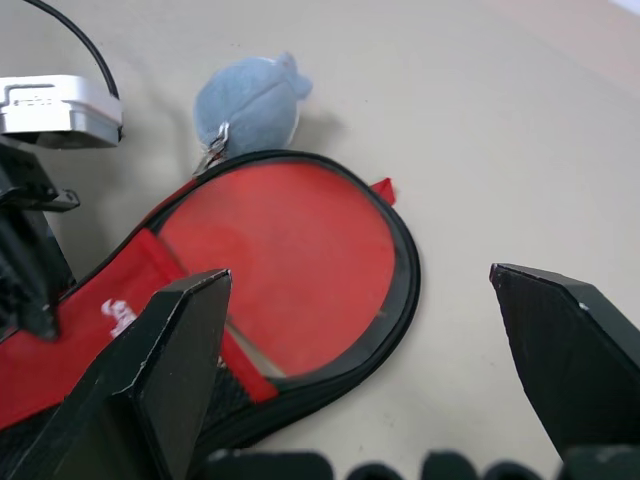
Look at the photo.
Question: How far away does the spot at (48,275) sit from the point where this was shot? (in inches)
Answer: 8.5

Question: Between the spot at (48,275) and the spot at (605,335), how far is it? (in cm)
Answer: 24.7

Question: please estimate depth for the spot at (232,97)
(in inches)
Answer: 10.5

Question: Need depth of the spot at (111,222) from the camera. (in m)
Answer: 0.271

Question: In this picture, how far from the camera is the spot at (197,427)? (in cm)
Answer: 7.7

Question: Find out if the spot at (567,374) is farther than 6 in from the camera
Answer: Nope.

